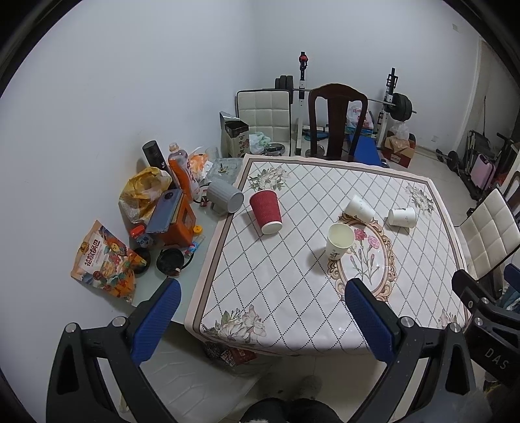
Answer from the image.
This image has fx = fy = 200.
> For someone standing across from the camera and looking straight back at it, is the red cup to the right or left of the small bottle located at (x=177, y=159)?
Left
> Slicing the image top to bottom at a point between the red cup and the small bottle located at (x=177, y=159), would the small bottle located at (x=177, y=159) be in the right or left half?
Left
